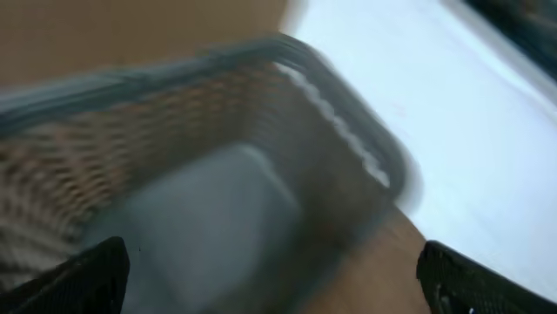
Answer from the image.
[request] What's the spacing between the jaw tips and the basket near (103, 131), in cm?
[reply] 34.5 centimetres
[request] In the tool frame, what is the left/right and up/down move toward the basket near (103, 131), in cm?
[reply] 22.2 centimetres to the left, then 5.3 centimetres down
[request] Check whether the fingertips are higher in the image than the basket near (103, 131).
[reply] no
